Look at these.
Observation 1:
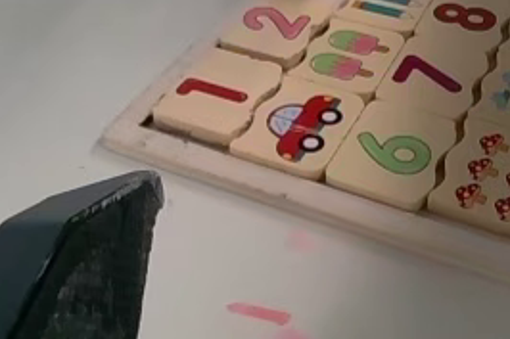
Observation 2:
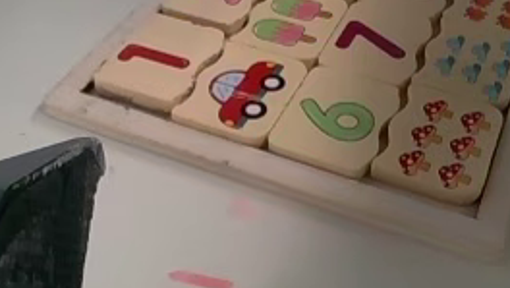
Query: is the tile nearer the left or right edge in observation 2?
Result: right
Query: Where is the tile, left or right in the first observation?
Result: right
